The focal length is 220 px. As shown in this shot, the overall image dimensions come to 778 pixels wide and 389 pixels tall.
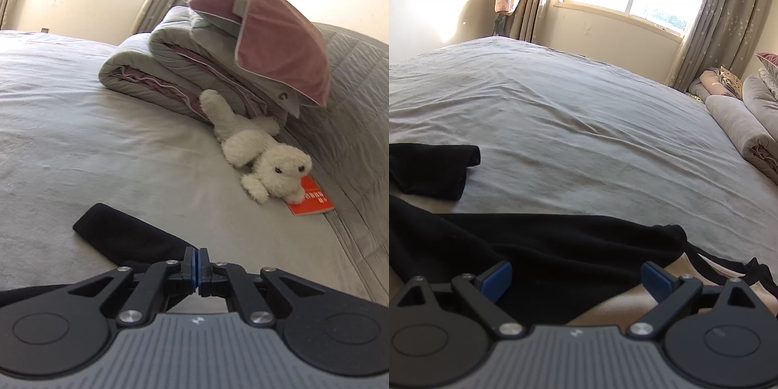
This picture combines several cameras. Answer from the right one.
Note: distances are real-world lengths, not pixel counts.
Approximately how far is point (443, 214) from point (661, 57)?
8.060ft

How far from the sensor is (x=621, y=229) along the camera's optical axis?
20.0 centimetres

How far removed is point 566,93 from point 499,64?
13.27 inches

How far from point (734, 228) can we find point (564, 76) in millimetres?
624

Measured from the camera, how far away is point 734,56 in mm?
1610

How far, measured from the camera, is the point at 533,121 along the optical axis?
0.341 m

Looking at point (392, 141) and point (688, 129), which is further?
point (688, 129)

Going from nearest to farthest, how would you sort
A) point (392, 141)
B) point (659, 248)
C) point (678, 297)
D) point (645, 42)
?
point (678, 297) < point (659, 248) < point (392, 141) < point (645, 42)

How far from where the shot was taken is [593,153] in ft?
1.030

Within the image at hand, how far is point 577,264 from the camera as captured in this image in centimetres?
16.0

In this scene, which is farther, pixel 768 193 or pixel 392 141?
pixel 768 193

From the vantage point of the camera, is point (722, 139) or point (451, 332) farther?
point (722, 139)

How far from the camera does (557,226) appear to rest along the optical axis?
0.628 feet

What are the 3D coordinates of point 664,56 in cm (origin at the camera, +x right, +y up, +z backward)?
(84.0, 145.2, -189.5)

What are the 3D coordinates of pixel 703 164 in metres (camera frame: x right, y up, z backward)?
(0.248, 0.065, -0.414)

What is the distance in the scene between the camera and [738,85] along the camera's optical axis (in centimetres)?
142.0

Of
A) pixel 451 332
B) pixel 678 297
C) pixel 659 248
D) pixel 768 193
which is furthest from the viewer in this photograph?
pixel 768 193

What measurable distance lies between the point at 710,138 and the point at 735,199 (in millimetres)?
330

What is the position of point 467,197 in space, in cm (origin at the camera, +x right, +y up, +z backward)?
(-10.9, -0.2, -19.2)

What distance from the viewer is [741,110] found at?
704 millimetres

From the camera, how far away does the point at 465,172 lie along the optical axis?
0.193m

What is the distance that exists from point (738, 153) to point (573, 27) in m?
2.123

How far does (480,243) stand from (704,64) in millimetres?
2482
